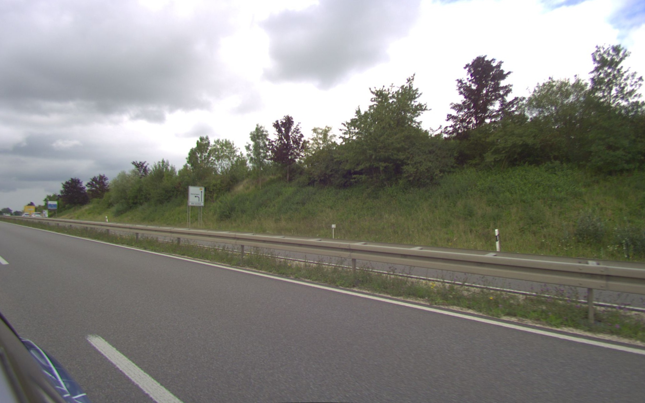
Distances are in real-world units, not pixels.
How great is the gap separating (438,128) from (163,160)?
46.3m

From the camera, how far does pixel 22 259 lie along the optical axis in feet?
32.8

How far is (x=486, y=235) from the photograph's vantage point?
17.6 m

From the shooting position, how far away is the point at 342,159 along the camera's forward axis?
26746 mm

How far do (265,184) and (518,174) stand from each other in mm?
27287

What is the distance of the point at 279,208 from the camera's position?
31991mm

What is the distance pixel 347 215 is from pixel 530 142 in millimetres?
12790

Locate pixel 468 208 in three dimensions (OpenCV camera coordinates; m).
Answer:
(8.92, 0.49, 19.81)

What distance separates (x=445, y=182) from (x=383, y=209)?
4.77 m

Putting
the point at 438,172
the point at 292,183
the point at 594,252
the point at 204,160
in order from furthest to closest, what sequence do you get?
the point at 204,160 → the point at 292,183 → the point at 438,172 → the point at 594,252

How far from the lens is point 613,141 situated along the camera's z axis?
1762 centimetres

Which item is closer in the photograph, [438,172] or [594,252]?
[594,252]

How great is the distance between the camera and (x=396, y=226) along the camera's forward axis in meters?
21.8

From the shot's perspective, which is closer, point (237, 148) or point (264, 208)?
point (264, 208)

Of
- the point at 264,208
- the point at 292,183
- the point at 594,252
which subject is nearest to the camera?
the point at 594,252

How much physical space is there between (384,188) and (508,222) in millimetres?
10431

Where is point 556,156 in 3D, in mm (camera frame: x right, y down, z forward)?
(15227, -2716, 21337)

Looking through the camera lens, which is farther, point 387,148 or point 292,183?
point 292,183

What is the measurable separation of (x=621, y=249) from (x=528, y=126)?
10.4 meters

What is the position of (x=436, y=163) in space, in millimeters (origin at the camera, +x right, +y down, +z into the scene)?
(8753, -2624, 24605)

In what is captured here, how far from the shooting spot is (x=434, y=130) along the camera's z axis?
2640cm

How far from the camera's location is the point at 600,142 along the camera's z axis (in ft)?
60.5

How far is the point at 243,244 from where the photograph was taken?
9189mm
